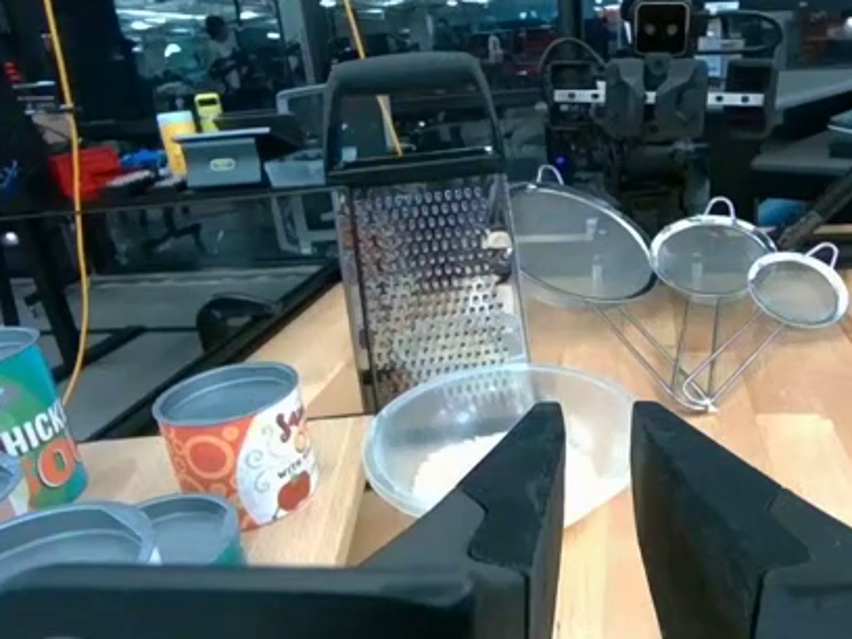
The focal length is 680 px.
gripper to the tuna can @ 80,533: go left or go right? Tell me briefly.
Pretty sure it's left.
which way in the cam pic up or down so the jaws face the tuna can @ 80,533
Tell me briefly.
Should be down.
